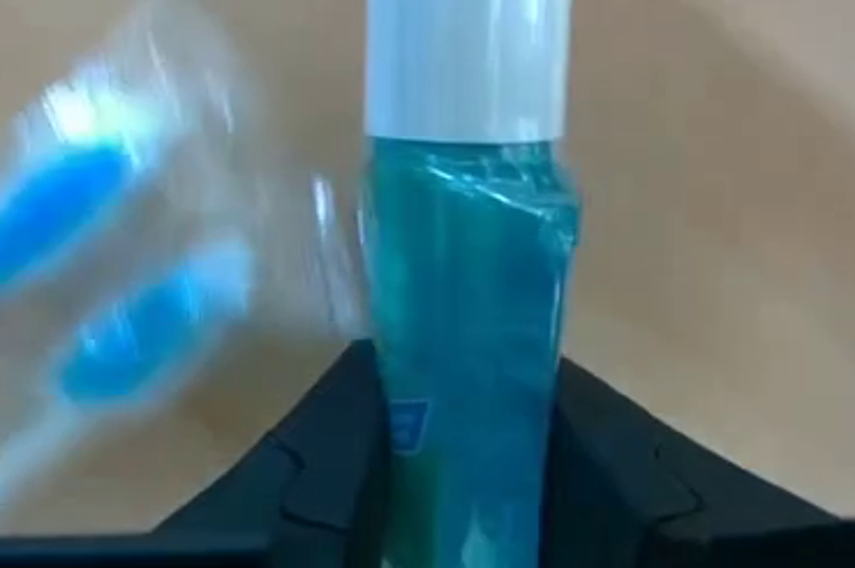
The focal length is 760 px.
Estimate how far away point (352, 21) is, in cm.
10.4
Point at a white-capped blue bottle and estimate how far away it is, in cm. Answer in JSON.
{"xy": [470, 195], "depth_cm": 7.4}
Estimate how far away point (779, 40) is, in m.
0.110
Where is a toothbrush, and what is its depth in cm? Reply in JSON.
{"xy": [142, 347], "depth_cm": 10.9}
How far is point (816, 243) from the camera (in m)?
0.115
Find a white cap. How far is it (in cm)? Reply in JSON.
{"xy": [470, 1], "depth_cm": 7.2}
